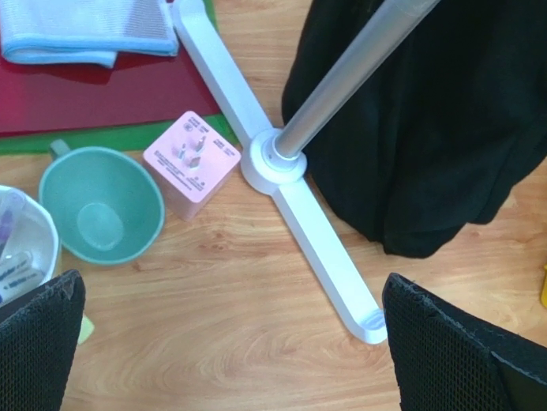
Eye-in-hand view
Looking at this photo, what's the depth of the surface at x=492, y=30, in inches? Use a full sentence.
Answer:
From the look of it, the surface at x=492, y=30 is 13.3 inches from the camera.
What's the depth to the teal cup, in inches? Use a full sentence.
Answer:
The teal cup is at a depth of 16.8 inches.
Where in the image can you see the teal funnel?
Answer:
This photo doesn't show any teal funnel.
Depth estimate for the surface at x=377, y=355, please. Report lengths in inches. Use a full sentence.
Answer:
The distance between the lens and the surface at x=377, y=355 is 18.5 inches.
